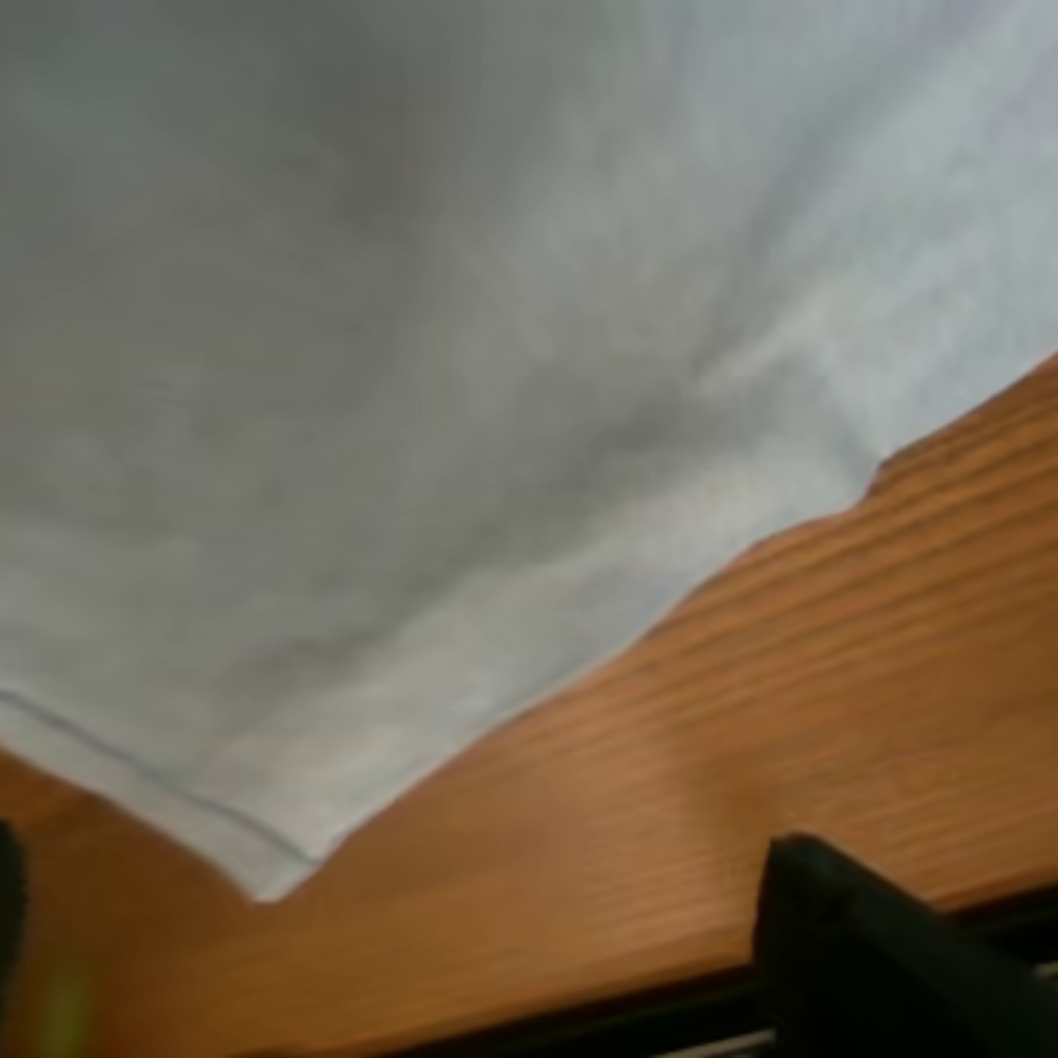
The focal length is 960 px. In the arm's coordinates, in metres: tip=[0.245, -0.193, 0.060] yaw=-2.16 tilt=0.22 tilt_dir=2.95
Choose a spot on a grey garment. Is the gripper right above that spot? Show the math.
Grey garment: pixel (189, 368)
Where the gripper would land: (353, 469)
Offset right in the image ≈ -0.024 m
Offset up in the image ≈ 0.019 m
Image right, in the arm's axes = (cos(yaw), sin(yaw)) = (cos(-2.16), sin(-2.16)) = (-0.556, -0.831)
Image up, in the arm's axes = (-sin(yaw), cos(yaw)) = (0.831, -0.556)
Move = offset right * image right + offset up * image up = -0.024 * (-0.556, -0.831) + 0.019 * (0.831, -0.556) = (0.029, 0.009) m
Target = tip + move = (0.245, -0.193) + (0.029, 0.009) = (0.274, -0.184) m
Distance to move = sqrt(0.029^2 + 0.009^2) = 0.030 m
Lined up (within 0.02 m)? 0.030 >= 0.02, so no
